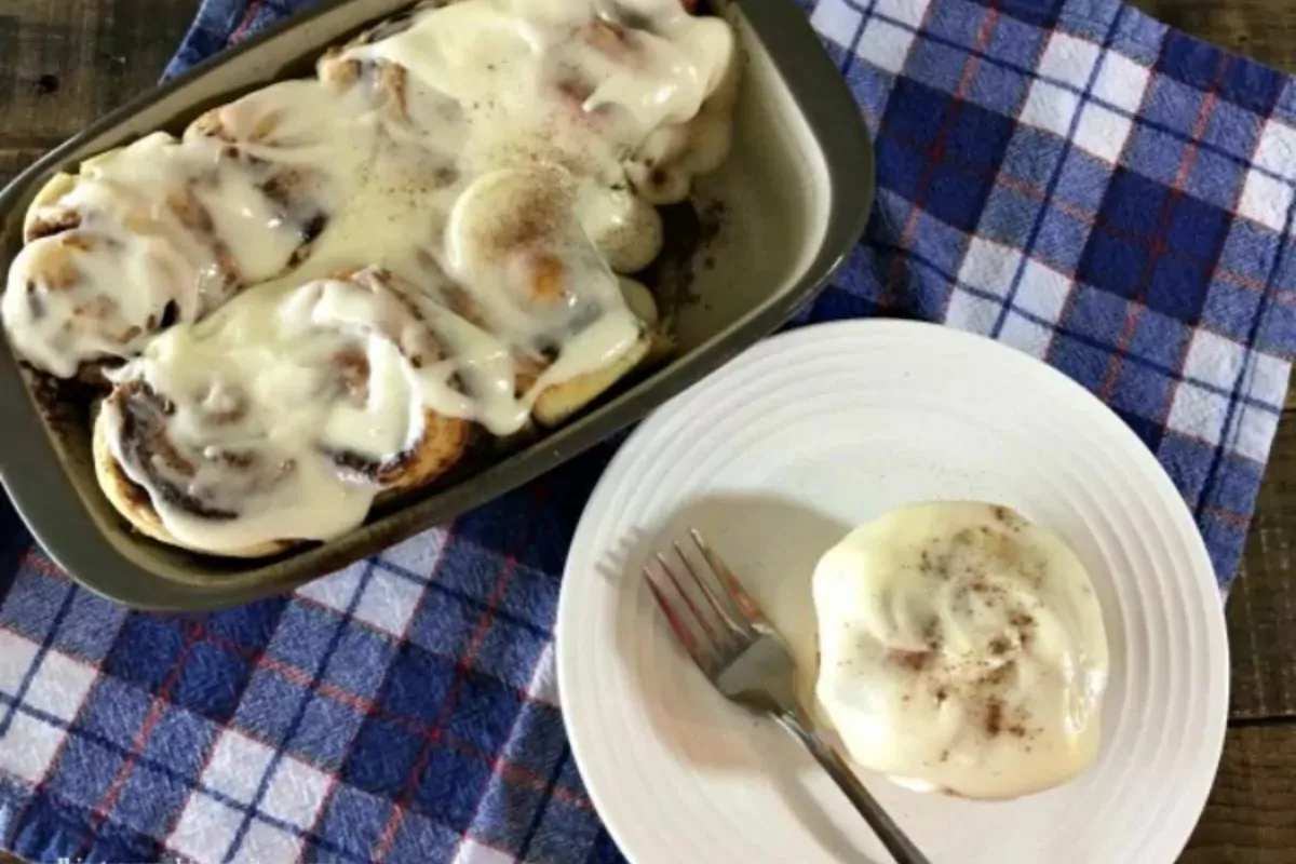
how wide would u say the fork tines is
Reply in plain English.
Edge to edge, the fork tines spans 1.0 inches.
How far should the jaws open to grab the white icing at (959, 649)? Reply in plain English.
To fit around the white icing at (959, 649), the fingers should spread 3.4 inches.
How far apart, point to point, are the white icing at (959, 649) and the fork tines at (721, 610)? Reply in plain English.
The segment joining the white icing at (959, 649) and the fork tines at (721, 610) has a length of 2.9 inches.
